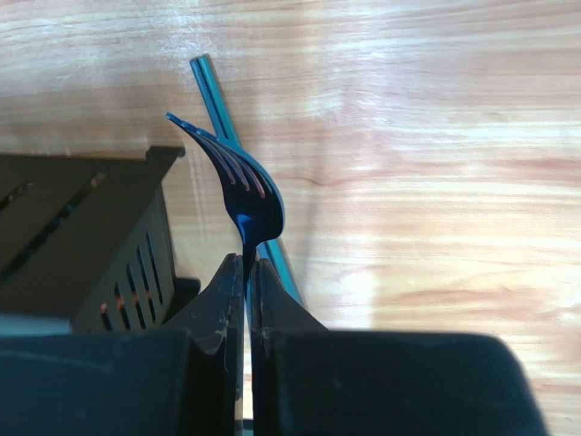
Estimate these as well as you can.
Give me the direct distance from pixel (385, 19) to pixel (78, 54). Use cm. Around 15.2 centimeters
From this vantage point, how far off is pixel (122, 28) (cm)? Around 18.3 centimeters
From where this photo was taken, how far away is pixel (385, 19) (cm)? Around 18.0 centimeters
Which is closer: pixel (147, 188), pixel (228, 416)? Pixel (228, 416)
